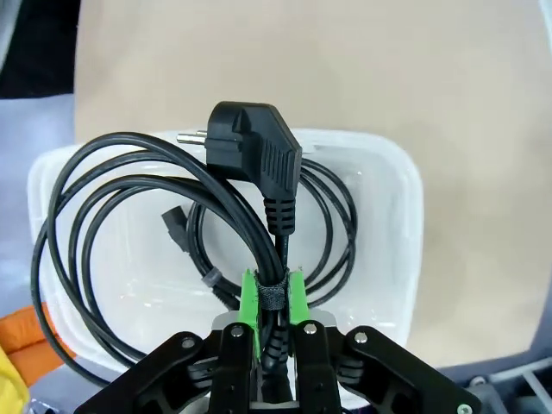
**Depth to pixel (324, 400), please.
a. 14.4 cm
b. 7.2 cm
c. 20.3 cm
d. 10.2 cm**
b

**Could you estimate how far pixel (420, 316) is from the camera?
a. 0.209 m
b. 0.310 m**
b

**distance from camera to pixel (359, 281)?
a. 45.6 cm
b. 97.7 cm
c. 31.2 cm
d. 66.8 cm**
c

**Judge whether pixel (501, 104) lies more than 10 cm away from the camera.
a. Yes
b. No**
a

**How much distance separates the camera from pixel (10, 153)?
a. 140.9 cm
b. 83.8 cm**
a

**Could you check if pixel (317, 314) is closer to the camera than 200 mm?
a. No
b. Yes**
b

